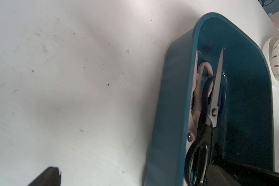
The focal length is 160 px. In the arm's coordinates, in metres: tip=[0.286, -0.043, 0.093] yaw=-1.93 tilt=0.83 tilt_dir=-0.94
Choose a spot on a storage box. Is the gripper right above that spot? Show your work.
Storage box: at (170, 115)
Going straight down, the gripper lands at: (92, 147)
Gap right in the image ≈ 0.068 m
Gap up in the image ≈ 0.030 m
Image right, in the arm's axes = (cos(yaw), sin(yaw)) = (cos(-1.93), sin(-1.93)) = (-0.352, -0.936)
Image up, in the arm's axes = (-sin(yaw), cos(yaw)) = (0.936, -0.352)
Move = gap right × image right + gap up × image up = 0.068 × (-0.352, -0.936) + 0.030 × (0.936, -0.352) = (0.004, -0.074) m
New position = tip + move = (0.286, -0.043) + (0.004, -0.074) = (0.290, -0.117) m
Length of the move = √(0.004² + (-0.074)²) = 0.074 m
Lined up (within 0.02 m)? 0.074 ≥ 0.02, so no
